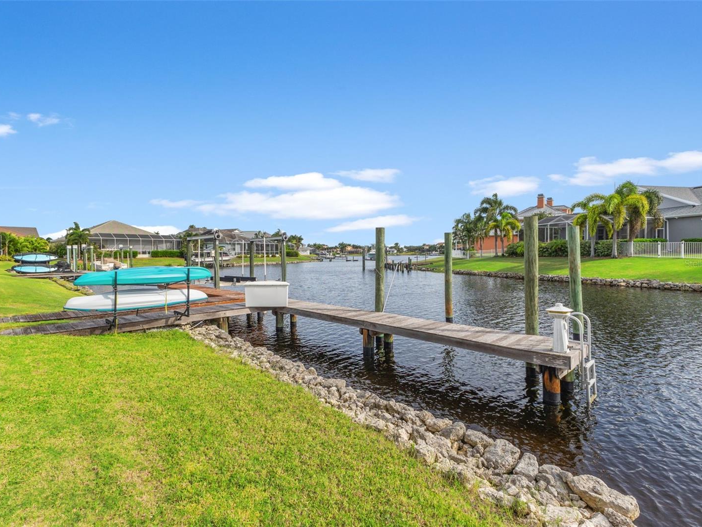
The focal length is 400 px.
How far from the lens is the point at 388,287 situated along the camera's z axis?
35340mm

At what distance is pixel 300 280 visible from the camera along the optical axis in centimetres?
4525

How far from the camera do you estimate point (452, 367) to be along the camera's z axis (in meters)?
11.5

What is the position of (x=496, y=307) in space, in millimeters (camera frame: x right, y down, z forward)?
(7840, 2410, 22003)

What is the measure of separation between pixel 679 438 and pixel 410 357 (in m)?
6.52

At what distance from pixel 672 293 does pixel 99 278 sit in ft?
103

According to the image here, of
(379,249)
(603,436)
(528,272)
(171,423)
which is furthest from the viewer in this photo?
(379,249)

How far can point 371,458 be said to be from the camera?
4.87 metres

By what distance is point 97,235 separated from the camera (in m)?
69.4

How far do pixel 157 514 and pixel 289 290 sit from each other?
95.7ft

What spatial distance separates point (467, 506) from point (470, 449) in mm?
2143

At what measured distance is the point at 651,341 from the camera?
46.0 feet

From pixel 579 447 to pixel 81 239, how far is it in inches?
2155

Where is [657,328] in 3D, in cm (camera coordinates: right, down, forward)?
(1184, 253, 1601)

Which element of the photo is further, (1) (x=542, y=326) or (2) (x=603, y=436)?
(1) (x=542, y=326)

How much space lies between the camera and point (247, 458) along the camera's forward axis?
4.58 meters

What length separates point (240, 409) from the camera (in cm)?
596

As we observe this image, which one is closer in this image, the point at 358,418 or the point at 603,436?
the point at 358,418

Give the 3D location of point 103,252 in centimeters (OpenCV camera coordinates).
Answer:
(-4037, -178, 6330)

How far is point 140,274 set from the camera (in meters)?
11.0

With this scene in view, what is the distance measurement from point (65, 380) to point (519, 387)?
31.2 feet

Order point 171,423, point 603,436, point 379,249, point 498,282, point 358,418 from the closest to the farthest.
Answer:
point 171,423 → point 358,418 → point 603,436 → point 379,249 → point 498,282

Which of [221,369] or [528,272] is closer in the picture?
[221,369]
